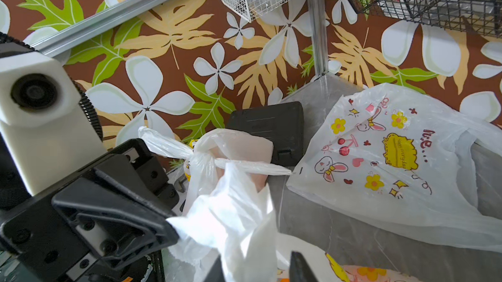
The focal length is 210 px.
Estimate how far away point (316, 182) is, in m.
0.50
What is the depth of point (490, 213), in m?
0.37
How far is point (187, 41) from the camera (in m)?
0.57
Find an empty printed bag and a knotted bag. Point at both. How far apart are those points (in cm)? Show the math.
Empty printed bag: at (382, 164), depth ≈ 48.2 cm
Knotted bag: at (199, 153), depth ≈ 42.5 cm
Gap across the image ≈ 40.0 cm
Depth gap = 48.2 - 42.5 = 5.7 cm
Total distance = √(gap across the image² + depth gap²) = √(40.0² + 5.7²) = 40.4 cm
